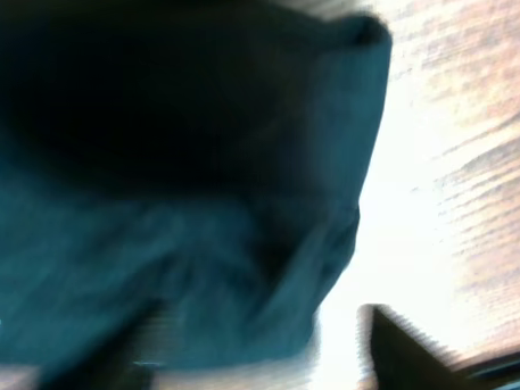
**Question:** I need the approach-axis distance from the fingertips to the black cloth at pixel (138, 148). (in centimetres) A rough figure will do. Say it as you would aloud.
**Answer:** Six centimetres.

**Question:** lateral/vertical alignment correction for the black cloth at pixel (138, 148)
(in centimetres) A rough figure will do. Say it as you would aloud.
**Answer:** Left by five centimetres / up by two centimetres.

